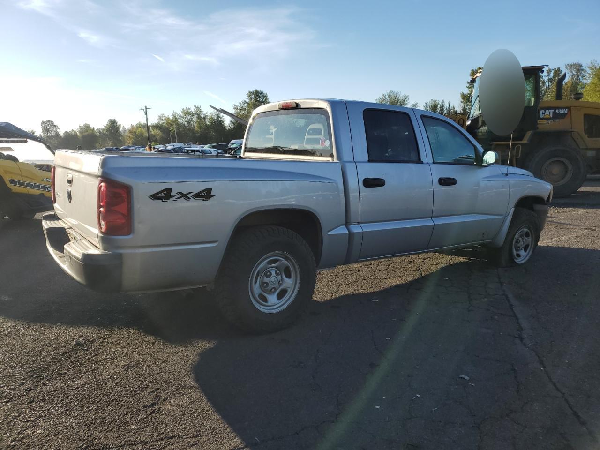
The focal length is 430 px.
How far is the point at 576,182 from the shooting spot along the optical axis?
37.4ft

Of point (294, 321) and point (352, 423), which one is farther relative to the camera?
point (294, 321)

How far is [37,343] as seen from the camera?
3.39 m

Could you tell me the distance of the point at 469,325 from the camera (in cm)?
387

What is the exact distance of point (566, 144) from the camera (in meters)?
11.7

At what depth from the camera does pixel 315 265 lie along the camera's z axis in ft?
12.3

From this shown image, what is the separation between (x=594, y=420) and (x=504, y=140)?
10940 mm

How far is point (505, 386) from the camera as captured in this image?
9.44 ft

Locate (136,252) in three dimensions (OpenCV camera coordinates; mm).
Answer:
(-1104, 189, 2902)

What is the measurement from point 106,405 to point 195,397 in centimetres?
53

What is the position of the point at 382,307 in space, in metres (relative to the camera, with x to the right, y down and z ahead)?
(0.83, 0.82, 4.30)

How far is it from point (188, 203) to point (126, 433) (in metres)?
1.47

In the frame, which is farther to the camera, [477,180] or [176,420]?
[477,180]

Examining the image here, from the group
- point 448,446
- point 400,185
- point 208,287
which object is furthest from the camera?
point 400,185

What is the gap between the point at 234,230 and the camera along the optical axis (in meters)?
3.48

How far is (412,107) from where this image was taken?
182 inches

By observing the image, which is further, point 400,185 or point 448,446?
point 400,185

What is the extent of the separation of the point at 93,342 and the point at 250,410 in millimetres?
1588

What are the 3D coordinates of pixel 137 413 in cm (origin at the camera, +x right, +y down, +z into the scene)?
(-96, 112, 254)

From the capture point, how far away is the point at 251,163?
3.37m

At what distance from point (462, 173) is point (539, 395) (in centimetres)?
264

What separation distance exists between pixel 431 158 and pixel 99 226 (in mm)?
3283

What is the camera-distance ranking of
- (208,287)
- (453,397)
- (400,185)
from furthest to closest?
(400,185) > (208,287) > (453,397)
